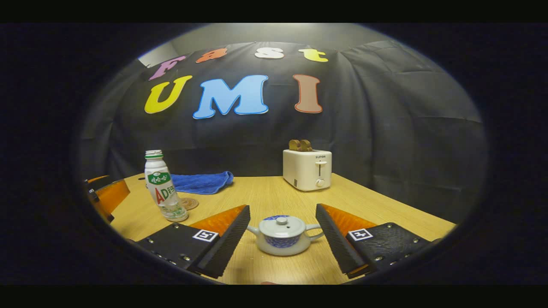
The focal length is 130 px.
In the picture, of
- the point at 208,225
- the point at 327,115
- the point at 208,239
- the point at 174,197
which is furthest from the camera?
the point at 327,115

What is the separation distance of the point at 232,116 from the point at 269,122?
180 millimetres

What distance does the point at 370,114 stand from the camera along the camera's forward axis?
494 mm

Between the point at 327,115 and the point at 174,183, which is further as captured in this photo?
the point at 327,115

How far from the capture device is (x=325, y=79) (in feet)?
1.754

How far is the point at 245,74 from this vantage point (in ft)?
1.585

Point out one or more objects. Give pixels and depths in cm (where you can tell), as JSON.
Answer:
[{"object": "white toaster", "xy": [307, 169], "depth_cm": 42.0}, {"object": "blue cloth", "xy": [201, 181], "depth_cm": 43.8}, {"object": "bottle", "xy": [162, 191]}]

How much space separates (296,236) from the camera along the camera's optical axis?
0.143 metres

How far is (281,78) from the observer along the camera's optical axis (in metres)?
0.513

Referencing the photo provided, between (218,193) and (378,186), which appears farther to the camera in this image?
(378,186)

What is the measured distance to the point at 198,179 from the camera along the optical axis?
448 mm

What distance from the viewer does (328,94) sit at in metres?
0.564

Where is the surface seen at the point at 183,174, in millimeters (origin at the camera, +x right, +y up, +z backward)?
(-502, -65, -572)

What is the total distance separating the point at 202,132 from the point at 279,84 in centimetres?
46.4

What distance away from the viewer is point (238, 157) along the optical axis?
592 mm

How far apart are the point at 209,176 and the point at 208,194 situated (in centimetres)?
12.9

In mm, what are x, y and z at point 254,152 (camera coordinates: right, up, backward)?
(-94, 60, -598)

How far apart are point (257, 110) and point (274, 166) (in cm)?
31.4
